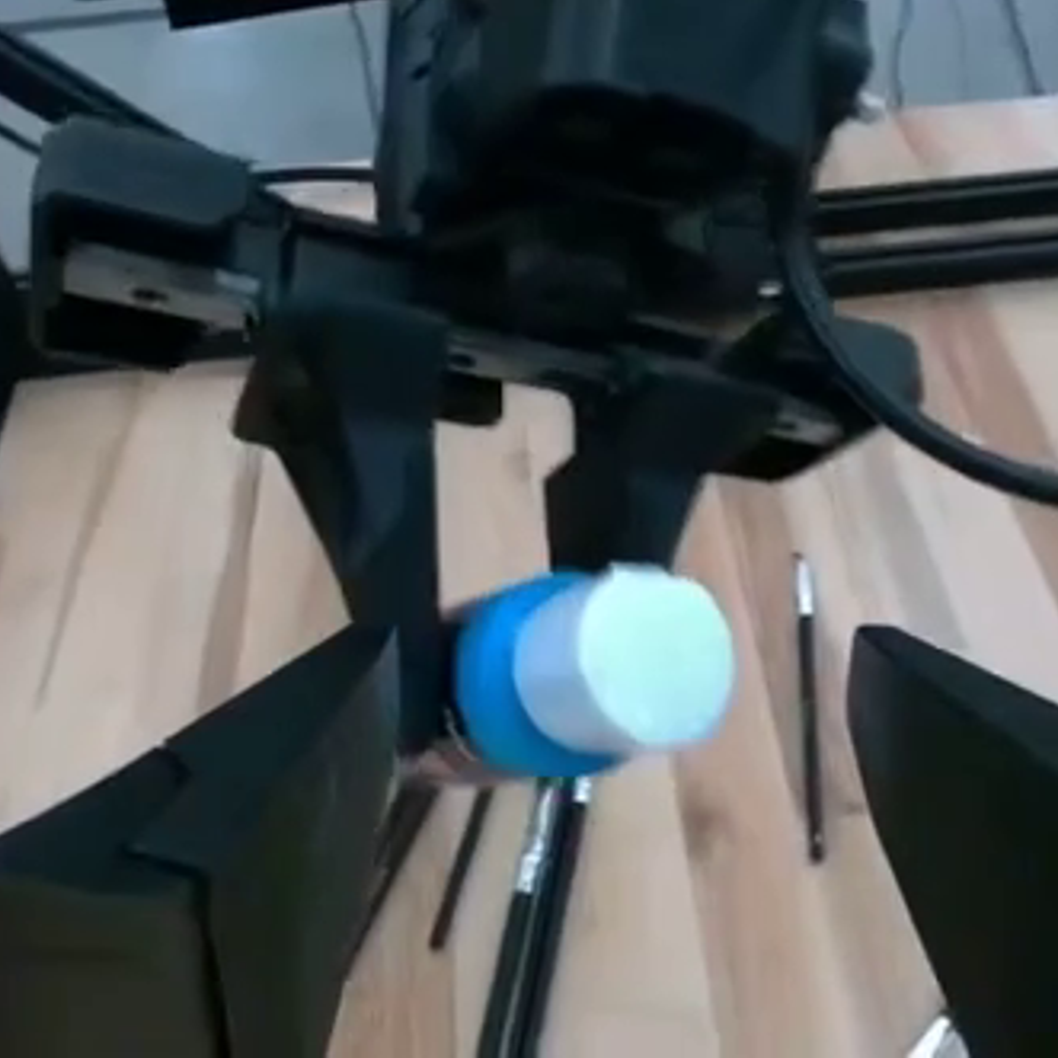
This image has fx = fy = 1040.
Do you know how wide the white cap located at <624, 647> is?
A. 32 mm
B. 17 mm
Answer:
A.
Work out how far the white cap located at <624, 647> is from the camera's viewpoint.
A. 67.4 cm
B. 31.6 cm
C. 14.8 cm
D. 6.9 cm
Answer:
C.
